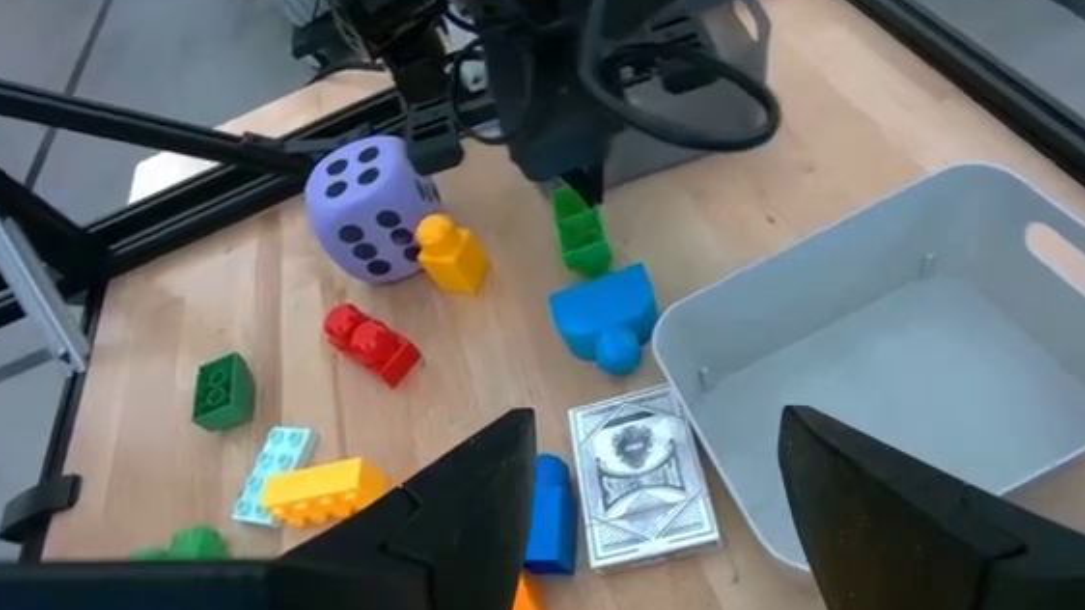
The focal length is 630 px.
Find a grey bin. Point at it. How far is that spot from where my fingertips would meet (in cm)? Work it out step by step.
Where the fingertips would meet: pixel (656, 430), depth ≈ 10.9 cm
Grey bin: pixel (979, 176), depth ≈ 30.5 cm
Ahead = object depth − fingertip depth = 30.5 − 10.9 = 19.6 cm
Right of the fingertips ≈ 17.9 cm
Down from the fingertips ≈ -9.1 cm
Total distance = √(ahead² + right² + down²) = √(19.6² + 17.9² + (-9.1)²) = 28.1 cm
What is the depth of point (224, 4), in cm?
299.5
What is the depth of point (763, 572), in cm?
30.2
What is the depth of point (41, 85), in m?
2.846
